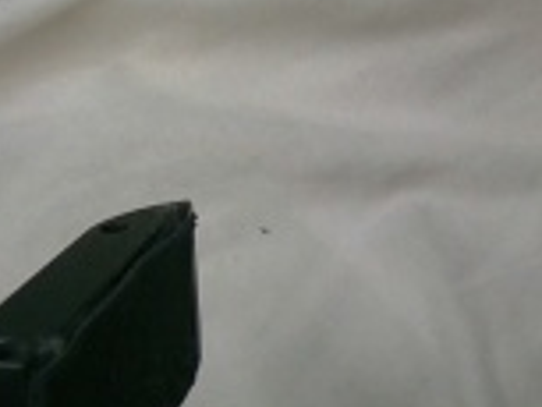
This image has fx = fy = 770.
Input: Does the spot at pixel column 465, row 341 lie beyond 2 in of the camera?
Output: Yes.
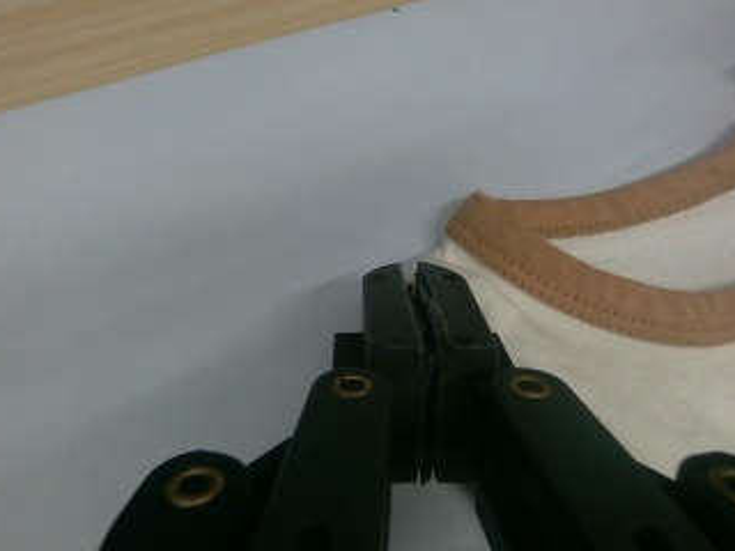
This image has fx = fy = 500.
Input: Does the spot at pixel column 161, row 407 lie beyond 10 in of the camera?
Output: No.
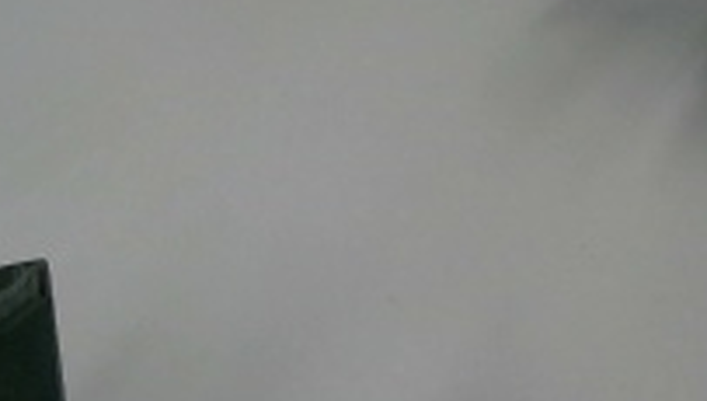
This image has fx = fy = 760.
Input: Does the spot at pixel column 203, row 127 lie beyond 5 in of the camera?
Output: Yes.
